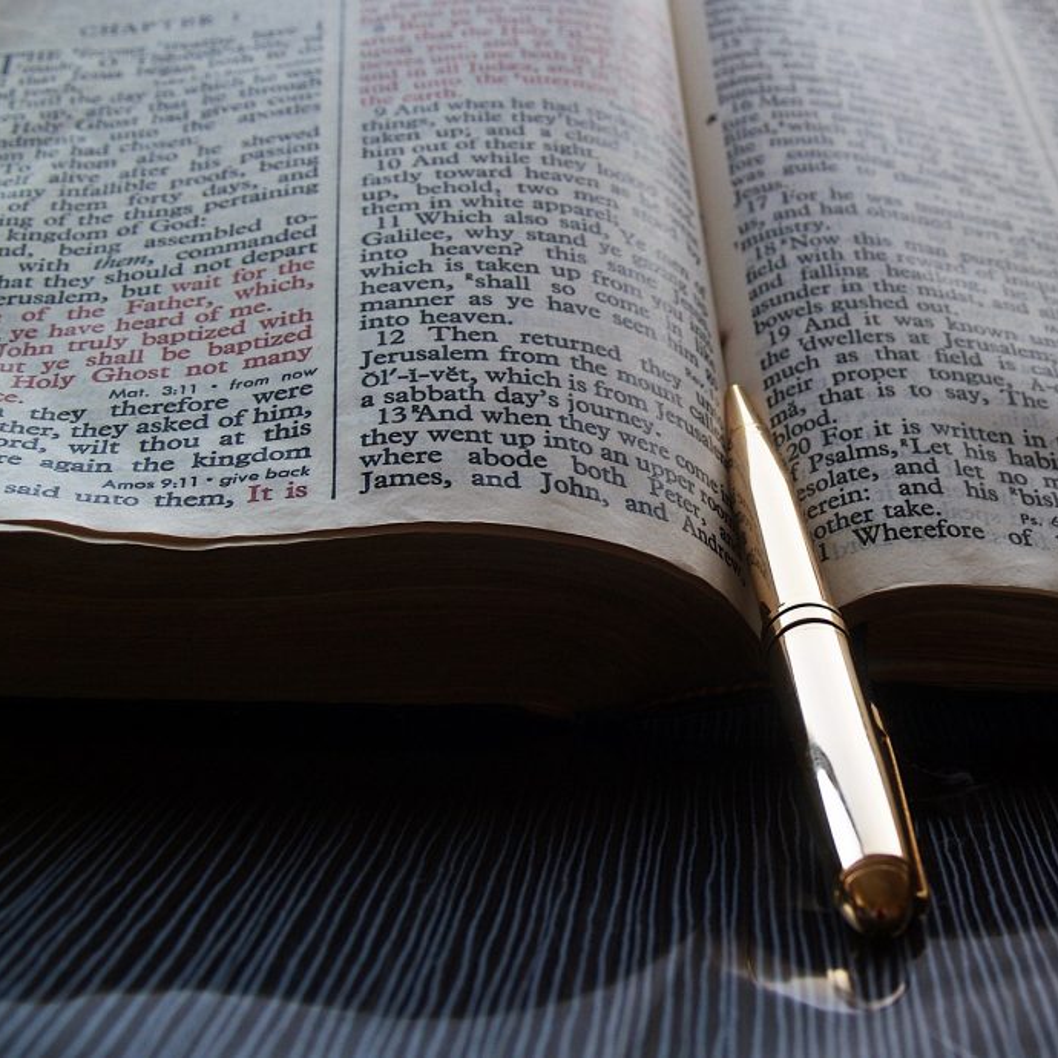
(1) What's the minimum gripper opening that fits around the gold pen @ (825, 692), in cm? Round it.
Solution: It measures about 1 cm.
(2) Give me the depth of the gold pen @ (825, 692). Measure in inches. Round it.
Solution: Roughly 9 in.
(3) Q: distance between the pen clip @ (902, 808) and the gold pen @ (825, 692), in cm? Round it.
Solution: Approximately 2 cm.
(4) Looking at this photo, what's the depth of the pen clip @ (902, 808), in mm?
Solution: Roughly 235 mm from the viewpoint.
